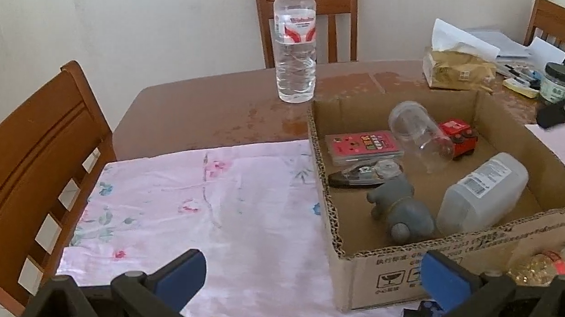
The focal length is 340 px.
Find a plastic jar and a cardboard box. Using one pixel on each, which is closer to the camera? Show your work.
Plastic jar: at (414, 129), depth ≈ 37.9 cm
Cardboard box: at (371, 272), depth ≈ 22.5 cm
Depths: 22.5 < 37.9
Closer: cardboard box
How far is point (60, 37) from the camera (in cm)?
104.6
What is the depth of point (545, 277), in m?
0.225
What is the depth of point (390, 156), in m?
0.394
